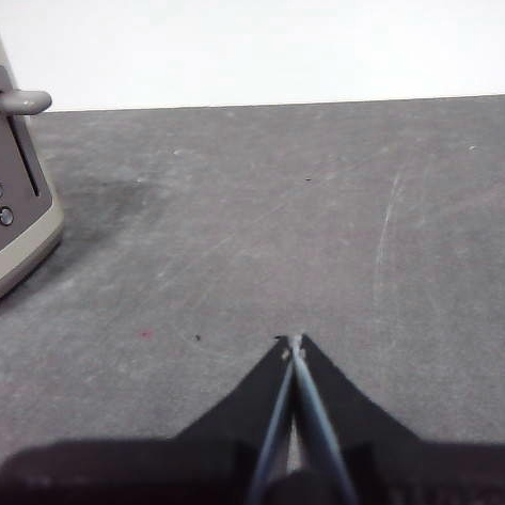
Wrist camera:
What distance along the pointing axis separates the jaws from the toaster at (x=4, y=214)? Use centimeters. Reply in plain English. Approx. 22.2 centimetres.
Which side of the fingers is the toaster on, and how far over? Use centimeters. Reply in plain English. Should be 20.3 centimetres to the left.
How far ahead of your fingertips is the grey lever, counting only the way the gripper faces? Use centimeters. Reply in plain English. It's 23.9 centimetres.
pointing at the grey lever: required horizontal and vertical move
Use centimeters. Reply in plain English. Just 18.8 centimetres to the left and 5.0 centimetres up.
